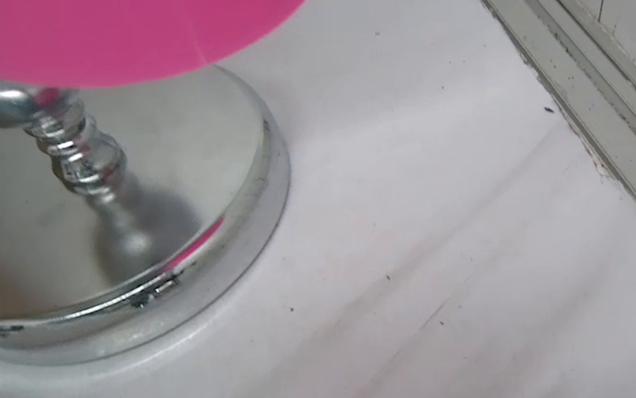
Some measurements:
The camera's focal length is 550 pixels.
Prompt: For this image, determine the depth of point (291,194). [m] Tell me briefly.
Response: I'd say 0.260 m.

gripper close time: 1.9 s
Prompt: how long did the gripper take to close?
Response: 1.9 s

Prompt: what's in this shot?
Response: A shiny silver round base with a ridged stem sits under a bright pink item on a whitish surface, with a pale frame or track at the upper right.

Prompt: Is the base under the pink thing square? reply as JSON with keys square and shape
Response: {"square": false, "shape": "round"}

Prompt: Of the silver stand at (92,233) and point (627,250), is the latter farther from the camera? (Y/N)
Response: N

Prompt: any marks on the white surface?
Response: small dark specks and faint streaks

